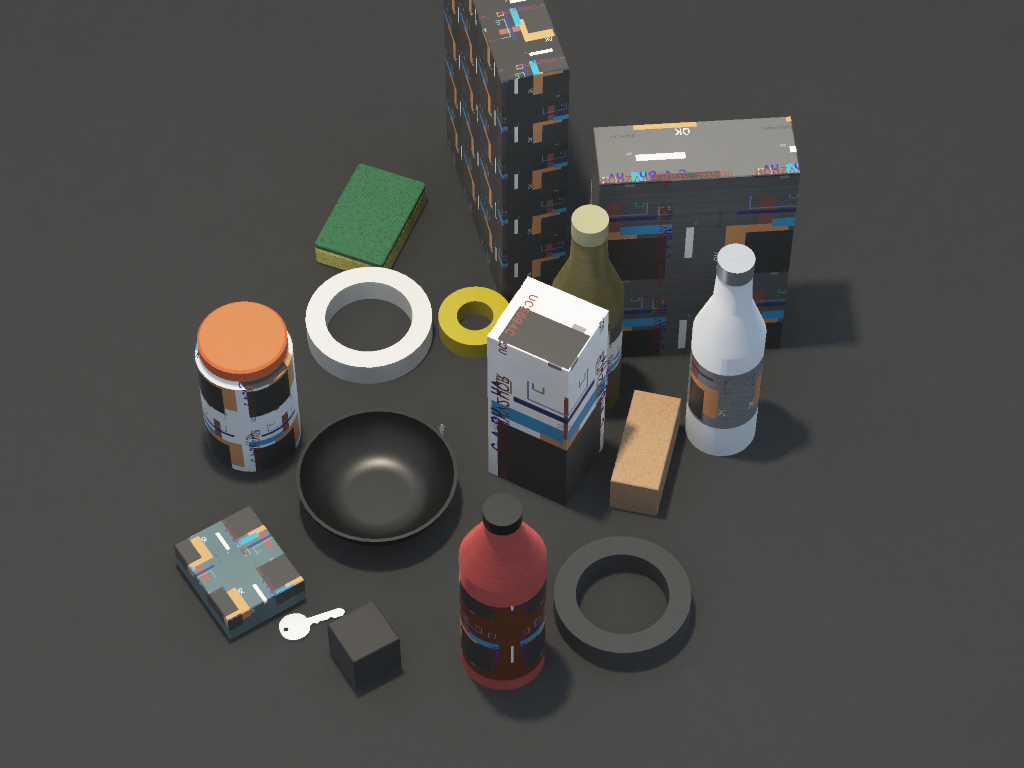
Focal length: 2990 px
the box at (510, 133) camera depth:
2.44 metres
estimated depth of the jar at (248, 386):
2.42 metres
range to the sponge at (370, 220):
2.65 metres
